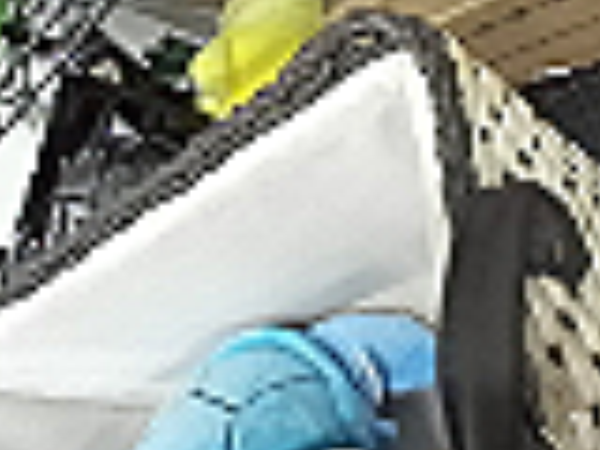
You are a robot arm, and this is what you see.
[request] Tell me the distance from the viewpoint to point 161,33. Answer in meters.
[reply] It's roughly 0.820 meters from the lens.
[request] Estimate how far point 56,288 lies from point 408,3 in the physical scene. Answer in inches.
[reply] It comes to 14.0 inches.
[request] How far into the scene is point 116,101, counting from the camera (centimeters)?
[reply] 78.7 centimeters.
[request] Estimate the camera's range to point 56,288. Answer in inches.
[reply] Close to 14.1 inches.
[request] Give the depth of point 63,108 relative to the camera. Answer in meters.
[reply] Depth: 0.746 meters.
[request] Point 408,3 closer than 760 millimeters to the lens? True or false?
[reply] True.
